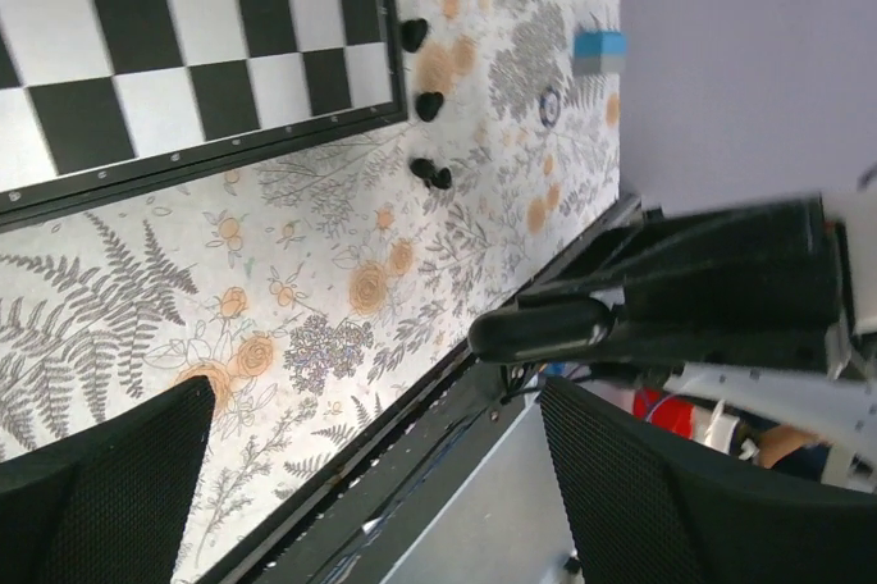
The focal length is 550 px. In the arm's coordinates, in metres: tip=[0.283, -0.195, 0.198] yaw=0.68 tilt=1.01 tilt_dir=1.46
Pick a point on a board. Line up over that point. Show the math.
Board: at (36, 108)
Where the gripper would land: (101, 291)
Gap right in the picture ≈ -0.025 m
Gap up in the picture ≈ 0.081 m
Picture right, in the arm's axes = (cos(yaw), sin(yaw)) = (cos(0.68), sin(0.68)) = (0.778, 0.629)
Picture up, in the arm's axes = (-sin(yaw), cos(yaw)) = (-0.629, 0.778)
Move = gap right × picture right + gap up × picture up = -0.025 × (0.778, 0.629) + 0.081 × (-0.629, 0.778) = (-0.070, 0.047) m
Goal = tip + move = (0.283, -0.195) + (-0.070, 0.047) = (0.213, -0.148) m
Length of the move = √((-0.070)² + 0.047²) = 0.084 m
Lined up before moving (within 0.02 m)? 0.084 ≥ 0.02, so no
